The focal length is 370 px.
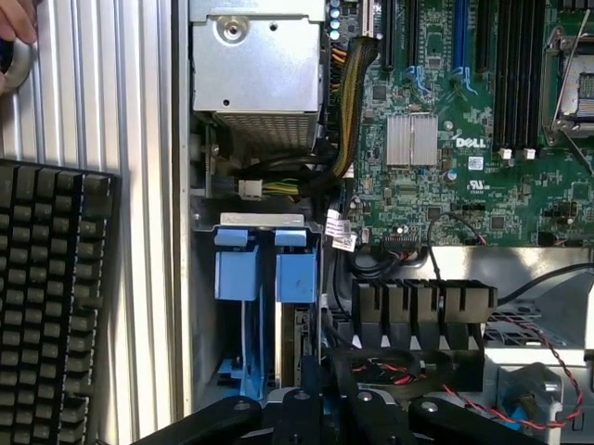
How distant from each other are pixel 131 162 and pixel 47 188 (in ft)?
0.237

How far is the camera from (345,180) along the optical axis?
0.271m

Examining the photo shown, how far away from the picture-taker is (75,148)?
34.3 cm

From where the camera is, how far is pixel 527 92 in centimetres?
31.2

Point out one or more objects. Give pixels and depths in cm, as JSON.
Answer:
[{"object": "blue clips", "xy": [296, 277], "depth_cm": 19.2}, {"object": "white plug", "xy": [249, 190], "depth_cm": 24.0}]

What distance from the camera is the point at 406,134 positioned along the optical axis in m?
0.311

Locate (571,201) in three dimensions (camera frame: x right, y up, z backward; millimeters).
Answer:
(241, 22, -316)

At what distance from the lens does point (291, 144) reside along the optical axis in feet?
0.923

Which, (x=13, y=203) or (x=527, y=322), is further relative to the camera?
(x=13, y=203)

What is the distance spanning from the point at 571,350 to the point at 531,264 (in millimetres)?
107

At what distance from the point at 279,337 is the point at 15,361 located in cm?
27.8

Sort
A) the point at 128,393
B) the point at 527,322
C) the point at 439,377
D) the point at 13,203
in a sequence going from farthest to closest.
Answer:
the point at 128,393 > the point at 13,203 > the point at 527,322 > the point at 439,377

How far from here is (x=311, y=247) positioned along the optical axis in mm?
197

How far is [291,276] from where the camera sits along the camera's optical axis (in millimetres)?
192

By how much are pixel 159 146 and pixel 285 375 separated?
245 mm

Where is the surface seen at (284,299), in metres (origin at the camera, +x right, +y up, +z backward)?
(-0.006, -0.039, -0.193)

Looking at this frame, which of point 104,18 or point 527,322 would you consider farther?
point 104,18

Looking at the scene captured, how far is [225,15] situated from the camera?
174 millimetres
